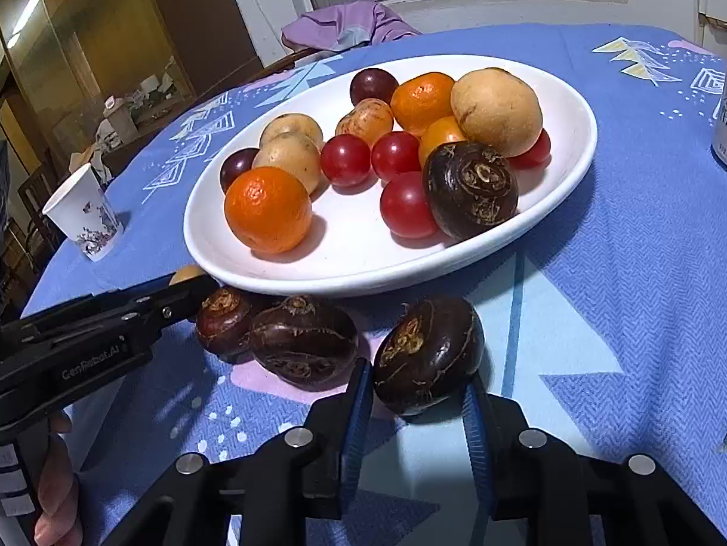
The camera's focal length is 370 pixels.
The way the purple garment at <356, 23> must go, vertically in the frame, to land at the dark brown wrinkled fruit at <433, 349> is down.
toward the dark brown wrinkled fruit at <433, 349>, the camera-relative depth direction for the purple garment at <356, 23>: closer
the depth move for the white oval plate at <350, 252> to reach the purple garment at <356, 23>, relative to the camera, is farther
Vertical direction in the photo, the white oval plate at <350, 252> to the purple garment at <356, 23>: up.
